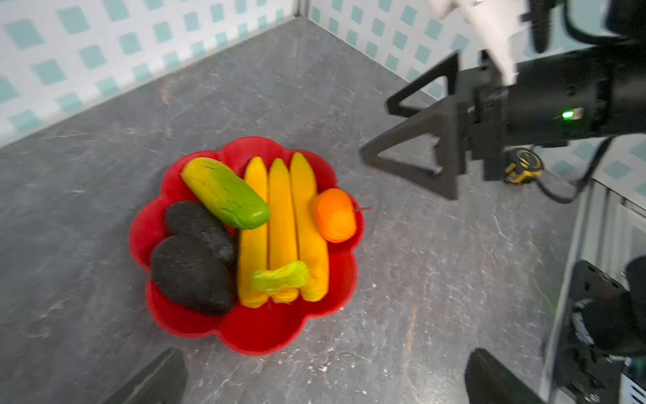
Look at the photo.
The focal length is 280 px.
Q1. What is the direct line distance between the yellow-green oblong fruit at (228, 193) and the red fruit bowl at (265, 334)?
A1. 5.6 inches

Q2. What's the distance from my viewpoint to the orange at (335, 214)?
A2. 12.5 inches

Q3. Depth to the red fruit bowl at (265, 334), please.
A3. 10.7 inches

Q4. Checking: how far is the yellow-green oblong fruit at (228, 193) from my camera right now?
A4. 12.0 inches

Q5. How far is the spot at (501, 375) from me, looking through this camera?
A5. 3.1 inches

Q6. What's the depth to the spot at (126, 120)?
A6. 17.0 inches

